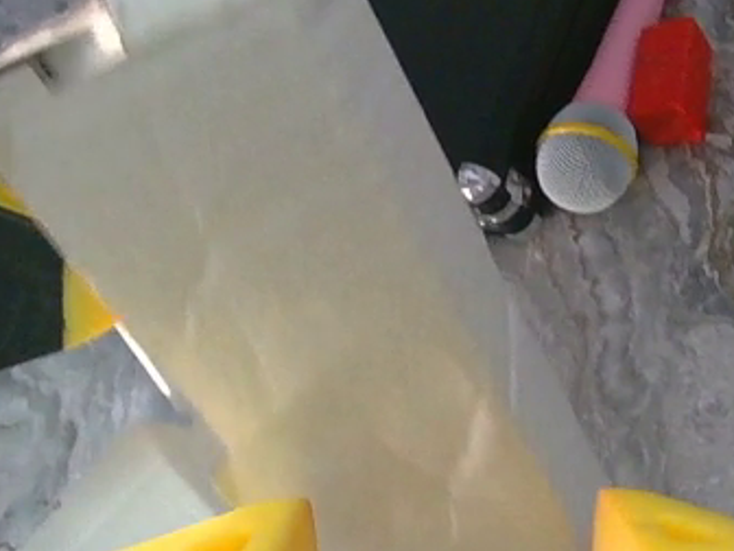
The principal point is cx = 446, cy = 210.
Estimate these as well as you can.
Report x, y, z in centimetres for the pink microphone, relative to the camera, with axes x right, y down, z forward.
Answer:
(6.9, -2.8, 42.0)
